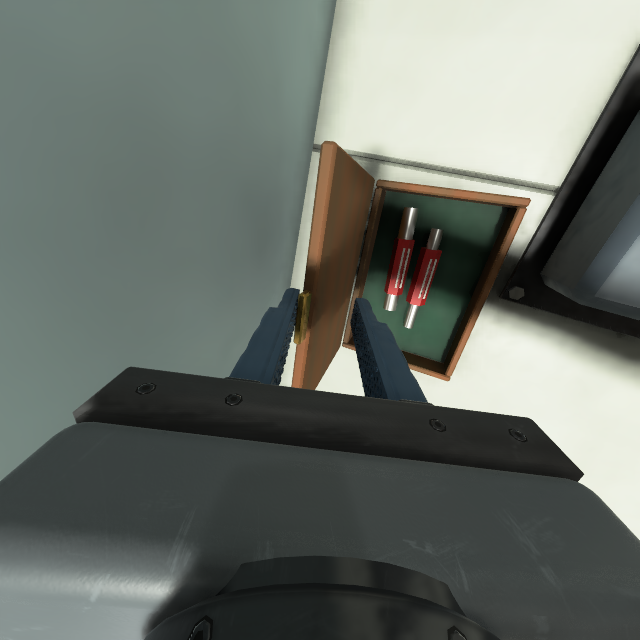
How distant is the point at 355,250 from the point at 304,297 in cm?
13.5

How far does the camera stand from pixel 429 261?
0.30m

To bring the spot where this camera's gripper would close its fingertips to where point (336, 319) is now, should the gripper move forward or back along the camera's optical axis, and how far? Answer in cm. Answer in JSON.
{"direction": "forward", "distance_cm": 7.7}

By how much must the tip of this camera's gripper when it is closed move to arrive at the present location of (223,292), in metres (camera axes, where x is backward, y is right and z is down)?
(-0.058, -0.106, -0.018)

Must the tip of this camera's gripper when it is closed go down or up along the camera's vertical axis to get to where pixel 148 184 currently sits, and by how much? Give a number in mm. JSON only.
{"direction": "up", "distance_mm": 76}

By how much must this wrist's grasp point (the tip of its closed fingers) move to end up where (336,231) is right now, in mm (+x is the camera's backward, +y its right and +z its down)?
(18, 8, -56)

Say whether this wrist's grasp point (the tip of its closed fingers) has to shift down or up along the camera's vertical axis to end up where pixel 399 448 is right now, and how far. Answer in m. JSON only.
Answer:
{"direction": "down", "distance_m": 0.043}

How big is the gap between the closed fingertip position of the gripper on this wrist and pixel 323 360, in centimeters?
8.9

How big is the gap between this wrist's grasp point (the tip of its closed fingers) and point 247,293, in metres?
0.14

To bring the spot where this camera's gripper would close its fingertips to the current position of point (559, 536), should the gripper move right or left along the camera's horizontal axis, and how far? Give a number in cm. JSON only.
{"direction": "right", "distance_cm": 4.2}

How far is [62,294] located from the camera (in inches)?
5.51

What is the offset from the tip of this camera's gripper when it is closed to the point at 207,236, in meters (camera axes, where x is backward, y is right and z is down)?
(-0.012, -0.103, -0.062)

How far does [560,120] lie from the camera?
243 mm

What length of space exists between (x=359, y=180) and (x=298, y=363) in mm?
163

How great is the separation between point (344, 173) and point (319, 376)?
0.644 feet

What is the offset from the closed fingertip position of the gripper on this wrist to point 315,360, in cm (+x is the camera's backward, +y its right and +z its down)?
(-3.2, -0.9, 4.9)

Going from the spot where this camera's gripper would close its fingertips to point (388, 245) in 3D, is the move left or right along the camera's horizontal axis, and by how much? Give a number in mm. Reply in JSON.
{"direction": "right", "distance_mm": 85}

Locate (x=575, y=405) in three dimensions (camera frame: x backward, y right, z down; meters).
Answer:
(-0.322, 0.326, 0.109)

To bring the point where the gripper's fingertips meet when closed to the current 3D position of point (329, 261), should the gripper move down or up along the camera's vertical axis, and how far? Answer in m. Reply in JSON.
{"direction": "up", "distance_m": 0.034}

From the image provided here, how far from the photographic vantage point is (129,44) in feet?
0.43
